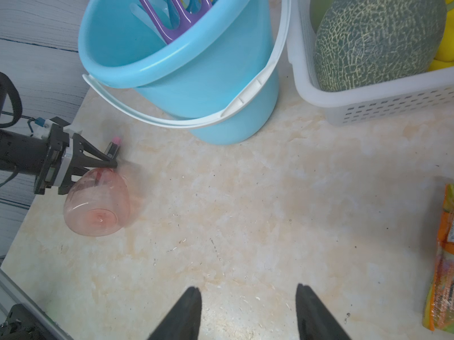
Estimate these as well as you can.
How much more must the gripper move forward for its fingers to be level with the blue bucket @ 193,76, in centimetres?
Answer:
around 12.3 centimetres
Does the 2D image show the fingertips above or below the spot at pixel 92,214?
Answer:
below
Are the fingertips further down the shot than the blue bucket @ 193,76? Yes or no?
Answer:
yes
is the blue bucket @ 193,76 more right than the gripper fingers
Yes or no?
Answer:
no
